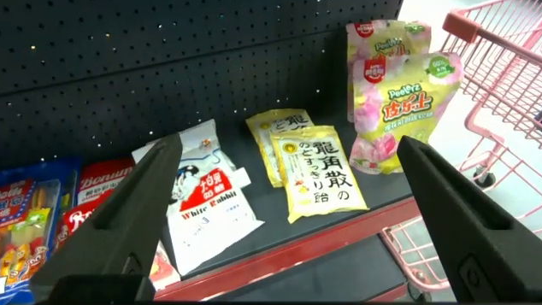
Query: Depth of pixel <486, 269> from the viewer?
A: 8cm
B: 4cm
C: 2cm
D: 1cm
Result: A: 8cm
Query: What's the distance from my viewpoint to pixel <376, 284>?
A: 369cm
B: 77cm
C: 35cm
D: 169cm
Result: B: 77cm
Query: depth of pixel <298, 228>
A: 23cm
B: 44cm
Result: B: 44cm
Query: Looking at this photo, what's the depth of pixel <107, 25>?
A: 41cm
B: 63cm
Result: A: 41cm
